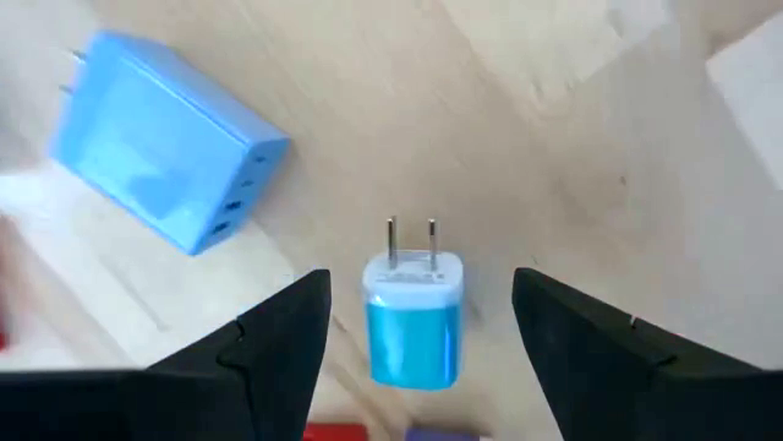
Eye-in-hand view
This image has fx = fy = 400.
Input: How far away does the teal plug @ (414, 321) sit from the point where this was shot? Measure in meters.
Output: 0.112
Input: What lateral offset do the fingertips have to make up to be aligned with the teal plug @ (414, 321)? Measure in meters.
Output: left 0.004
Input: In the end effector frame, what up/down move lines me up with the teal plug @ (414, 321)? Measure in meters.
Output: down 0.011
